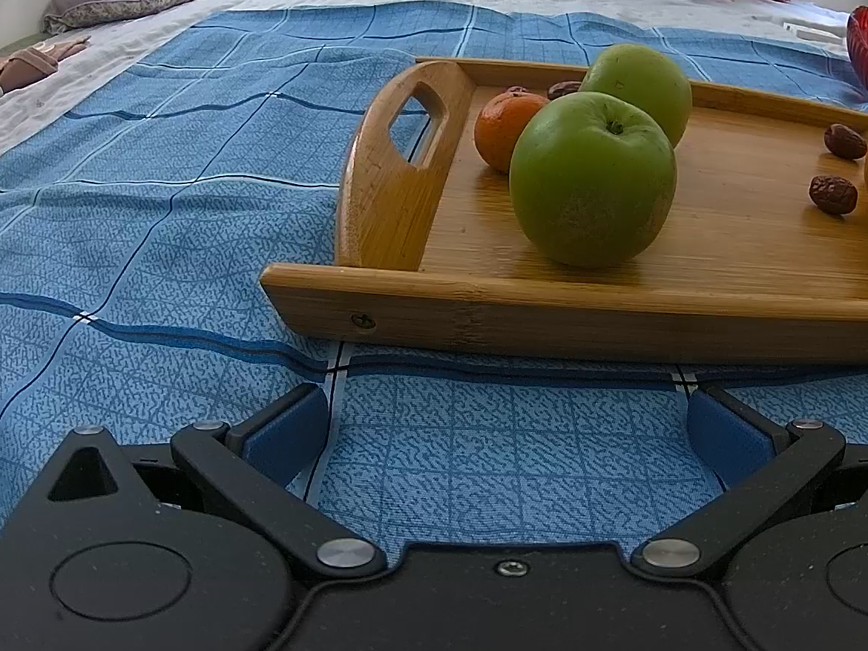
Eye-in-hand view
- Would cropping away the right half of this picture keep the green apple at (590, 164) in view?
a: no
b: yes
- a
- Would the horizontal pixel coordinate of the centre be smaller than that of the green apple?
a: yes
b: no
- a
